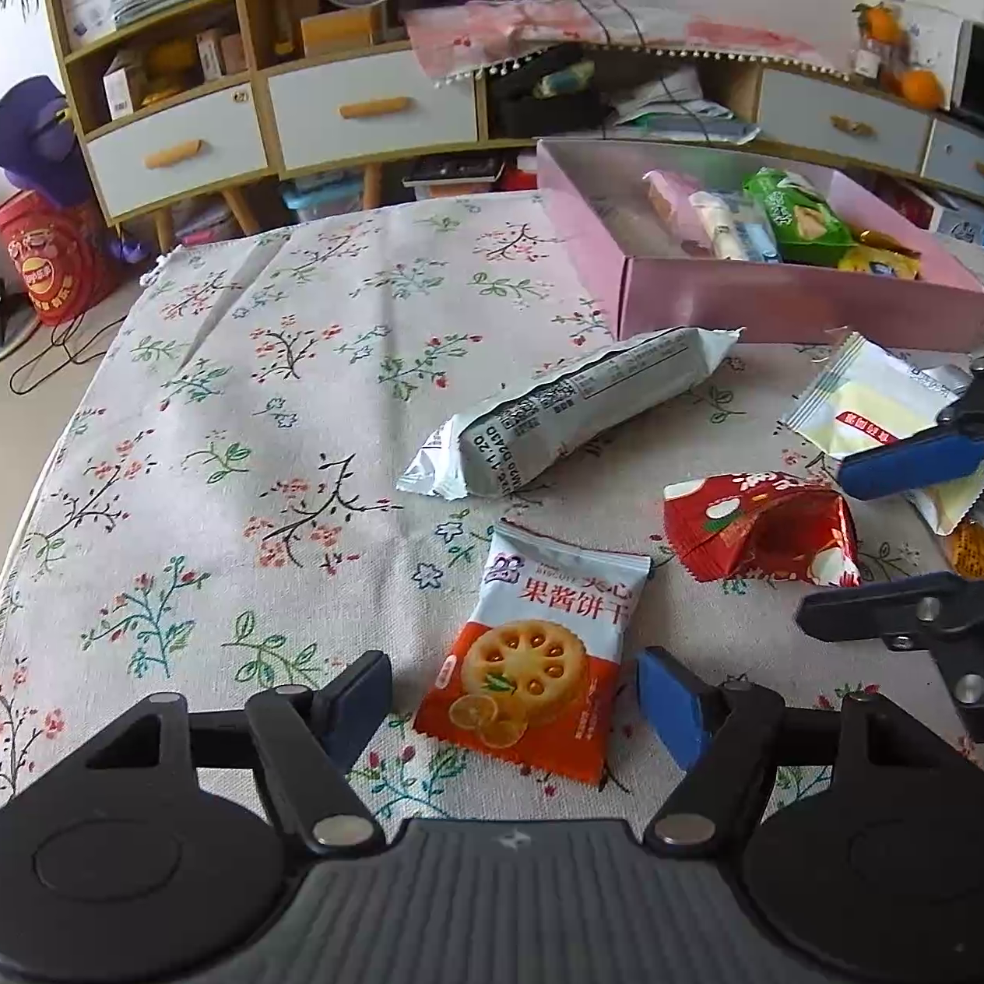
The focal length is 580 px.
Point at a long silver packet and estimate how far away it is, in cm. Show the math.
Pixel: (573, 410)
Opposite edges: (550, 374), (583, 444)
Size in the image = √((583 − 550)² + (444 − 374)²) = 77 px
Physical size ≈ 2.6 cm
Depth = focal length × physical size / size in the image = 580 × 2.6 / 77 = 19.6 cm
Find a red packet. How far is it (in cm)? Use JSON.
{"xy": [760, 535], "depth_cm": 16.4}
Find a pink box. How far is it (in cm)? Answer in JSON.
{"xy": [791, 297], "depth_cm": 23.5}
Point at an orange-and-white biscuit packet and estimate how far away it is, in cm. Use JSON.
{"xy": [534, 667], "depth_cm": 15.0}
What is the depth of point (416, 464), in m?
0.206
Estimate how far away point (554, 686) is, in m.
0.146
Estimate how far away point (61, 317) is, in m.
0.977
